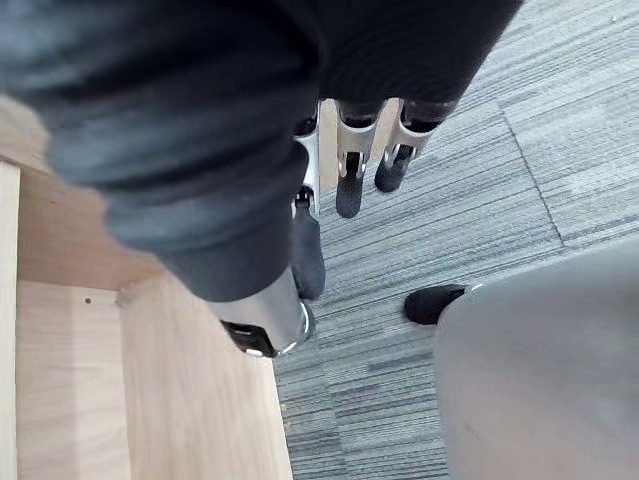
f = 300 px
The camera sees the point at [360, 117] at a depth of 10.2cm.
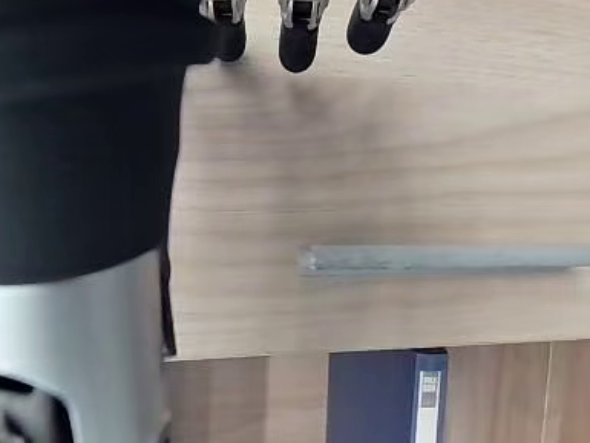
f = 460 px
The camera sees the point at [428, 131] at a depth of 24.5cm.
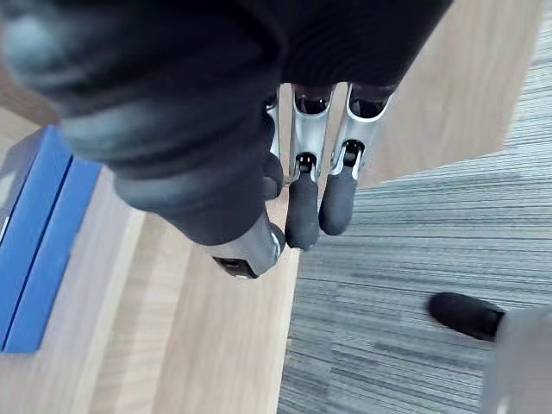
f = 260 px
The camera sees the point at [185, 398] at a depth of 68.2cm.
